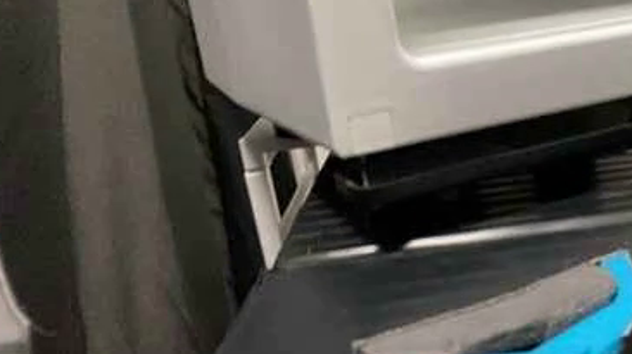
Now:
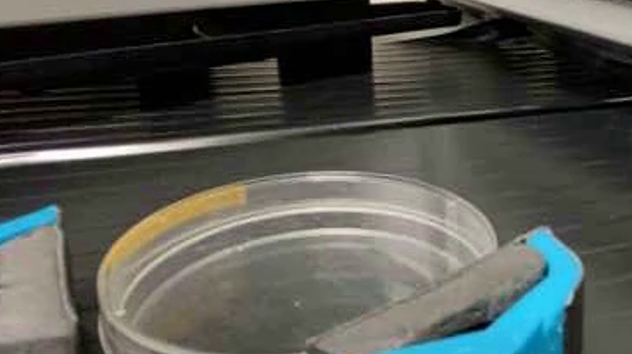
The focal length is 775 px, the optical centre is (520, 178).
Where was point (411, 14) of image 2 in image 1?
out of view
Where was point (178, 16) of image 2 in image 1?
out of view
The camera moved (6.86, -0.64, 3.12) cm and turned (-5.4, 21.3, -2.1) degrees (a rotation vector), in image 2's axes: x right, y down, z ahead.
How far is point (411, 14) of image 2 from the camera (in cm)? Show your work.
Match in image 1: out of view, so can't triangulate
Estimated depth ≈ 45.3 cm
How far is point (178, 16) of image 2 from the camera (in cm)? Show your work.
Match in image 1: out of view, so can't triangulate
Estimated depth ≈ 34.9 cm
